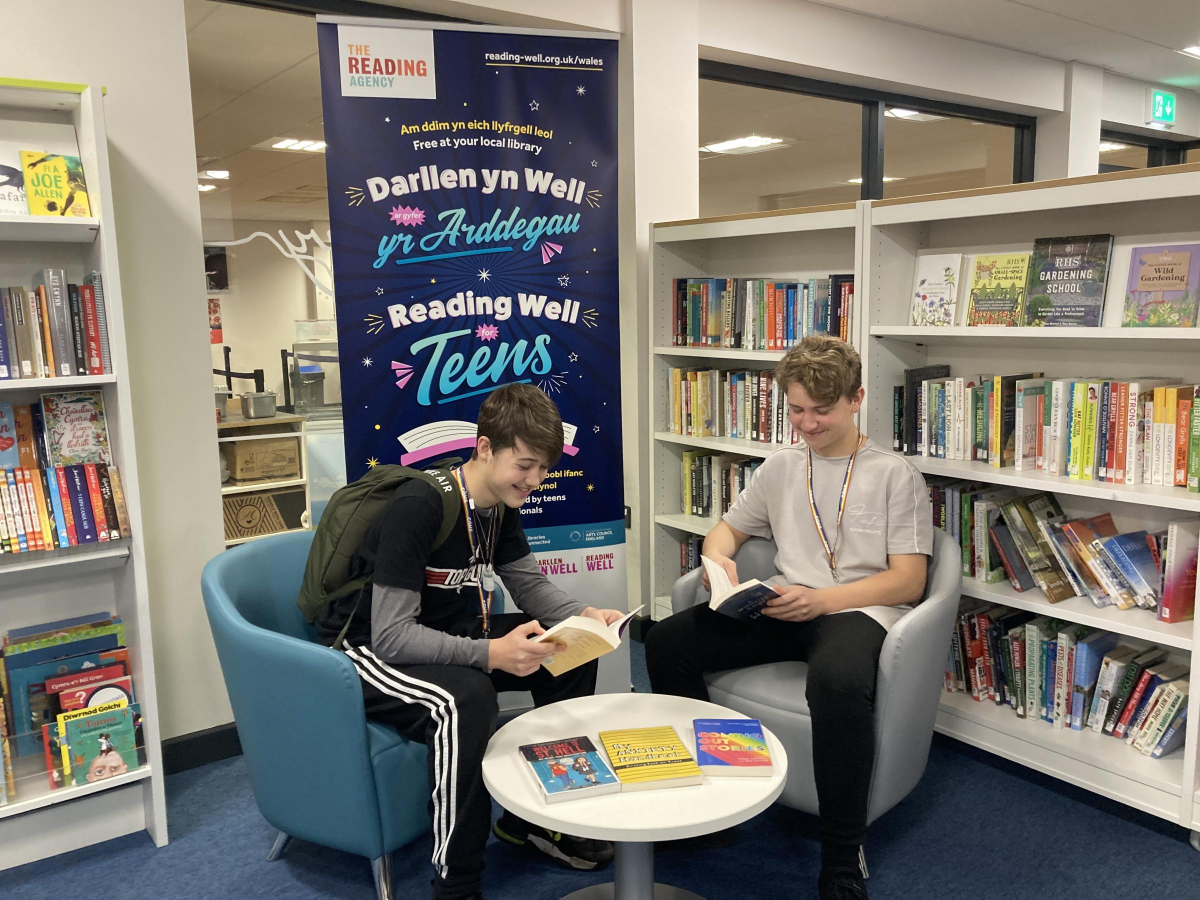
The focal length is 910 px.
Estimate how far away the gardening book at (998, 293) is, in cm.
266.0
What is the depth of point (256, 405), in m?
3.061
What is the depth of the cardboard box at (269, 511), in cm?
309.8
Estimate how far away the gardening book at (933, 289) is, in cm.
279.9
